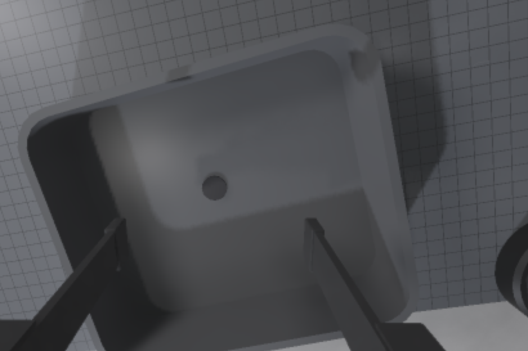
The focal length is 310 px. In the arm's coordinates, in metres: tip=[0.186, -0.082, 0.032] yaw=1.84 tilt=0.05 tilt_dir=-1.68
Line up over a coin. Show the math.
Coin: pixel (214, 188)
Spot straight below the gripper: (224, 190)
Error right in the image ≈ -0.009 m
Error up in the image ≈ 0.002 m
Image right, in the arm's axes = (cos(yaw), sin(yaw)) = (cos(1.84), sin(1.84)) = (-0.266, 0.964)
Image up, in the arm's axes = (-sin(yaw), cos(yaw)) = (-0.964, -0.266)
Move = error right · image right + error up · image up = -0.009 · (-0.266, 0.964) + 0.002 · (-0.964, -0.266) = (0.000, -0.009) m
Goal = tip + move = (0.186, -0.082) + (0.000, -0.009) = (0.186, -0.091) m
Length of the move = √(0.000² + (-0.009)²) = 0.009 m
Lined up before the move (within 0.02 m)? 0.009 < 0.02, so yes
